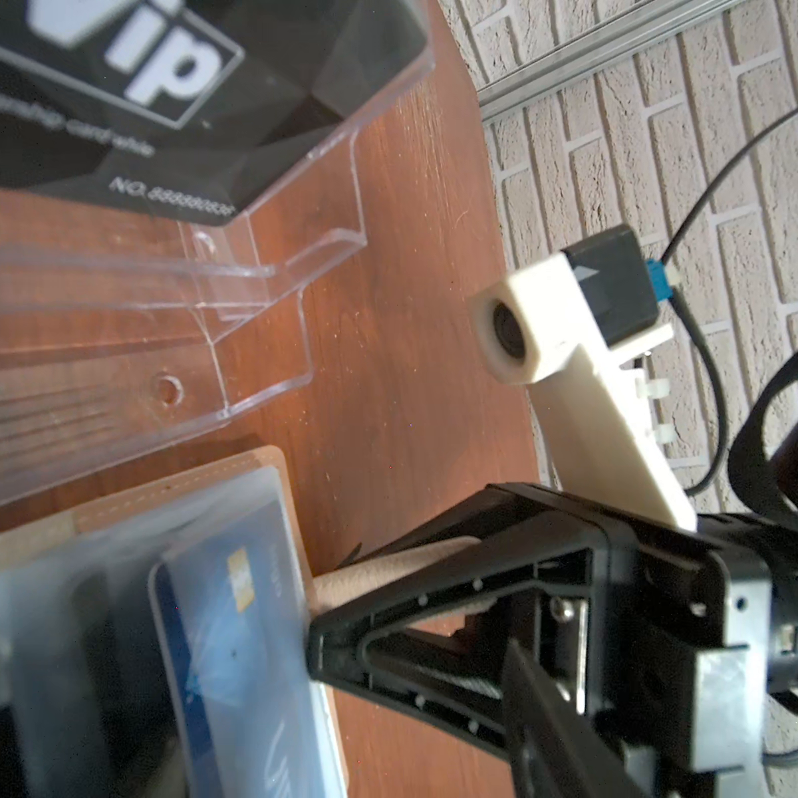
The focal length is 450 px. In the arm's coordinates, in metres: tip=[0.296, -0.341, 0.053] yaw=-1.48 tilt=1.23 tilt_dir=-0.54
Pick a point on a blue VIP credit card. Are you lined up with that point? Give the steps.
Blue VIP credit card: pixel (227, 588)
Where the gripper would land if lowered straight down: (274, 668)
Gap right in the image ≈ -0.020 m
Gap up in the image ≈ 0.016 m
Image right, in the arm's axes = (cos(yaw), sin(yaw)) = (cos(-1.48), sin(-1.48)) = (0.091, -0.996)
Image up, in the arm's axes = (-sin(yaw), cos(yaw)) = (0.996, 0.091)
Move = gap right · image right + gap up · image up = -0.020 · (0.091, -0.996) + 0.016 · (0.996, 0.091) = (0.014, 0.021) m
Target = tip + move = (0.296, -0.341) + (0.014, 0.021) = (0.310, -0.320) m
Length of the move = √(0.014² + 0.021²) = 0.025 m
Lined up (within 0.02 m)? 0.025 ≥ 0.02, so no
